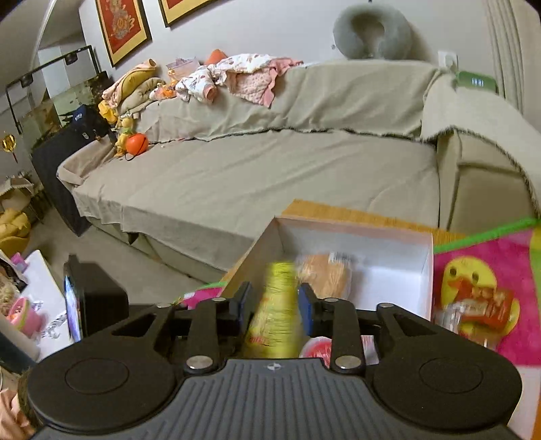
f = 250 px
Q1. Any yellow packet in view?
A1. yes

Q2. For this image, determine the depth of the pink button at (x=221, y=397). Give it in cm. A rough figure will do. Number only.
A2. not in view

